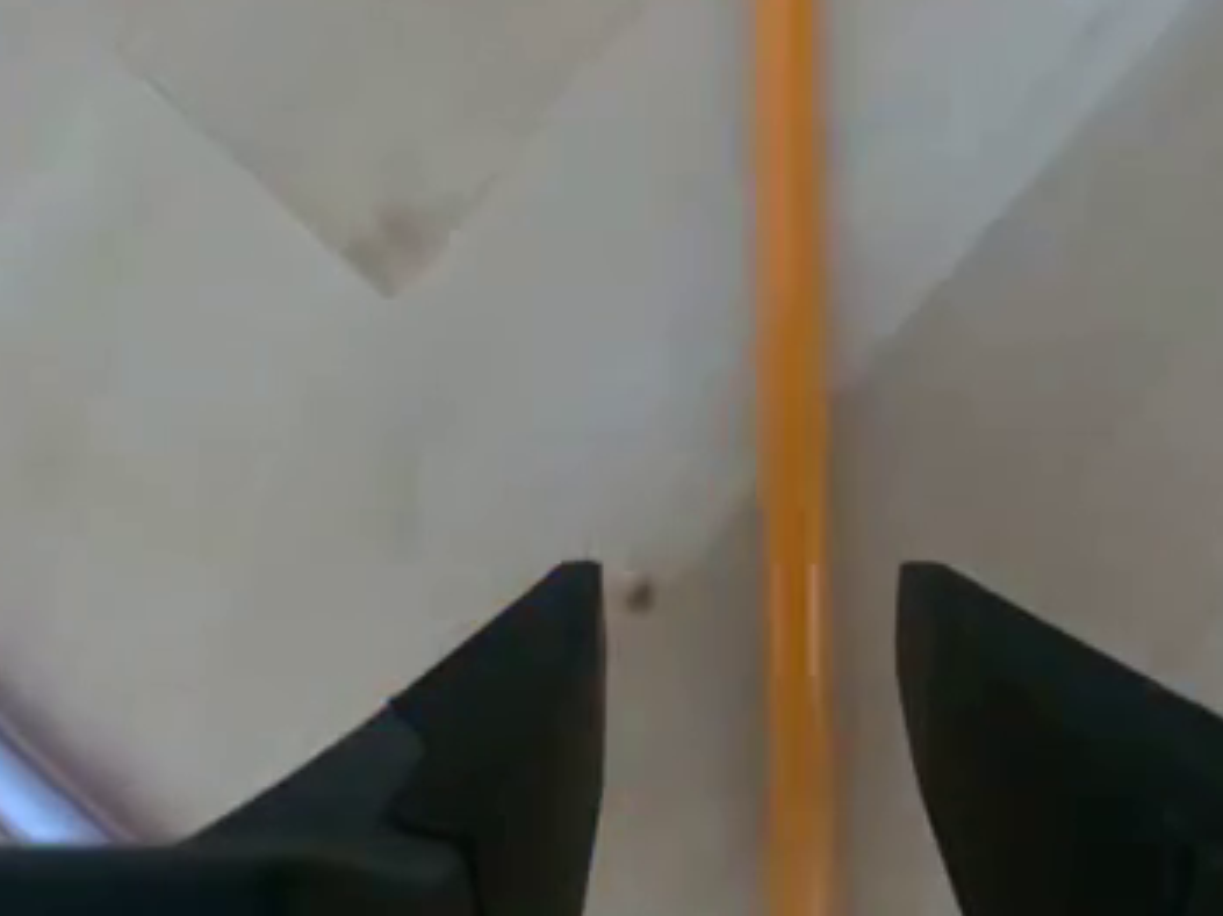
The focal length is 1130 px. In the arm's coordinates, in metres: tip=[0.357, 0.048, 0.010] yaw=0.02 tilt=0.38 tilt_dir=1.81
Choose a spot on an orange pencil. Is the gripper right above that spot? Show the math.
Orange pencil: pixel (785, 308)
Where the gripper would land: (757, 595)
Gap right in the picture ≈ 0.004 m
Gap up in the picture ≈ 0.032 m
Picture right, in the arm's axes = (cos(yaw), sin(yaw)) = (cos(0.02), sin(0.02)) = (1.000, 0.020)
Picture up, in the arm's axes = (-sin(yaw), cos(yaw)) = (-0.020, 1.000)
Move = gap right * picture right + gap up * picture up = 0.004 * (1.000, 0.020) + 0.032 * (-0.020, 1.000) = (0.003, 0.032) m
New position = tip + move = (0.357, 0.048) + (0.003, 0.032) = (0.360, 0.080) m
Distance to move = sqrt(0.003^2 + 0.032^2) = 0.032 m
Lined up (within 0.02 m)? 0.032 >= 0.02, so no
